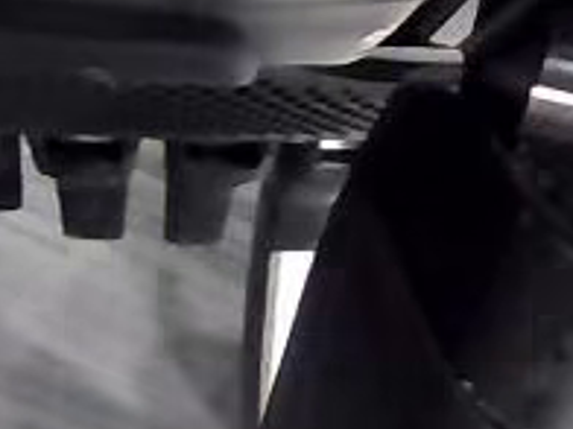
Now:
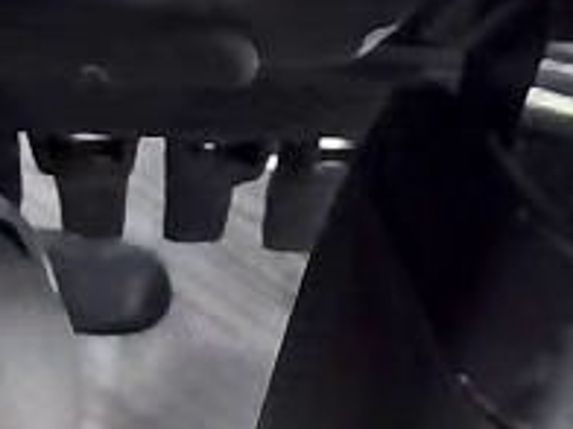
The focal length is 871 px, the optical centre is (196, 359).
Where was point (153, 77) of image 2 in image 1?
on the gripper
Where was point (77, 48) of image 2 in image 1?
on the gripper
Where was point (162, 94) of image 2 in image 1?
on the gripper
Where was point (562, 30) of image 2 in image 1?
on the gripper
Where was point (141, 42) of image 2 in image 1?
on the gripper
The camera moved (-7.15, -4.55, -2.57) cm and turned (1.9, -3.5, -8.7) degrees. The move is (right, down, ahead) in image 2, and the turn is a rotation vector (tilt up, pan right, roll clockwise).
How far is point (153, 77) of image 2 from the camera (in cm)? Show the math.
In image 1: it moves with the camera, so can't triangulate
Estimated depth ≈ 6.4 cm
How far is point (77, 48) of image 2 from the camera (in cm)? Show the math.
In image 1: it moves with the camera, so can't triangulate
Estimated depth ≈ 6.1 cm
